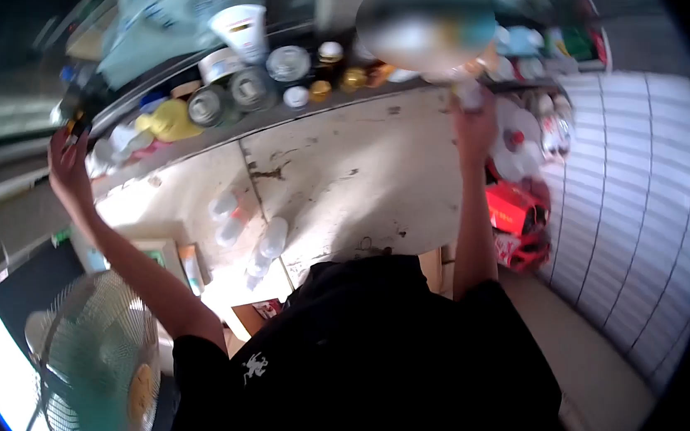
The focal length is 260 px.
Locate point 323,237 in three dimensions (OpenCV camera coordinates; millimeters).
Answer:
(-46, 48, 567)

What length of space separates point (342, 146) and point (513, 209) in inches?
40.94

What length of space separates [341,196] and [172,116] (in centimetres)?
36.4

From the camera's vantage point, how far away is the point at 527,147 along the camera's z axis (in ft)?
2.196

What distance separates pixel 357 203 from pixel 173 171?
42.1 centimetres

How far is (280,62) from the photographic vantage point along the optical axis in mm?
248

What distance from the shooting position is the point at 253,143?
1.595 ft

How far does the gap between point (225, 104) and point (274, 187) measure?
239 mm

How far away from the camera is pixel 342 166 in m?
0.522

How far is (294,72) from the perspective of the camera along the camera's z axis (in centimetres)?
26.5

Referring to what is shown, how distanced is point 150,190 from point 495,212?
4.632ft

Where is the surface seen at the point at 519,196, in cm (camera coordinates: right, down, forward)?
(93.6, -8.3, 112.9)

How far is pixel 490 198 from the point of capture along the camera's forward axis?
1249 millimetres

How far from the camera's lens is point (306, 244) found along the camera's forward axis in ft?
1.857

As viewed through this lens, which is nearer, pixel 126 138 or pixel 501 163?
pixel 126 138

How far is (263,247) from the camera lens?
1.461 feet

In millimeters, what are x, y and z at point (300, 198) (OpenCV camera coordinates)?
(-93, -35, 533)

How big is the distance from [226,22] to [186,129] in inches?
6.89

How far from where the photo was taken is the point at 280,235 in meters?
0.482
